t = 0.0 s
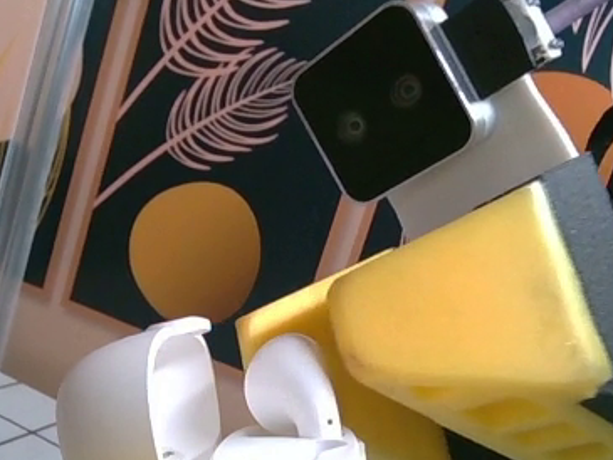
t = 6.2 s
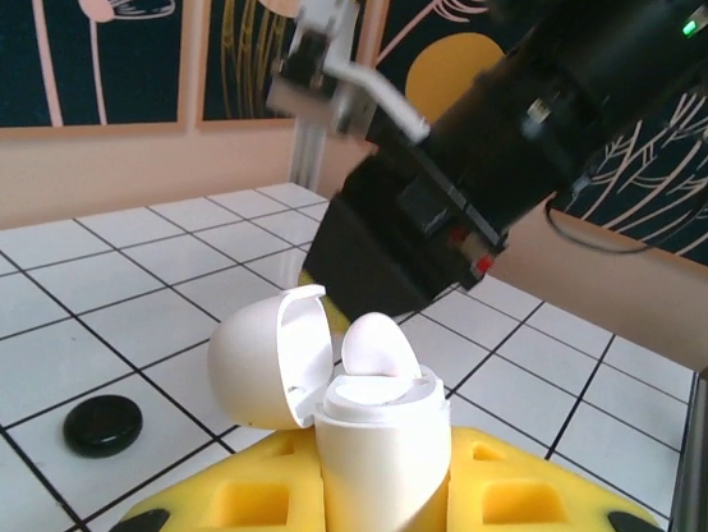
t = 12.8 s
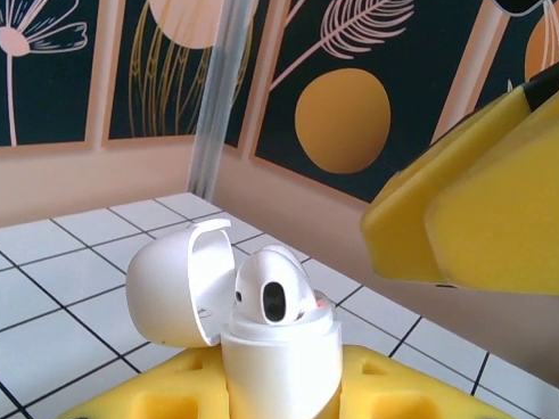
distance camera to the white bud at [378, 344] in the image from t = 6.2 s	9.0 centimetres
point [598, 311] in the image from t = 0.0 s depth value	9.8 centimetres
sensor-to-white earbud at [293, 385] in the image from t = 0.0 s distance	9.1 centimetres
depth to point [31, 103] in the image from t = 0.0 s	85.2 centimetres
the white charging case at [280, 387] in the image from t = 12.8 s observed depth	6.8 centimetres
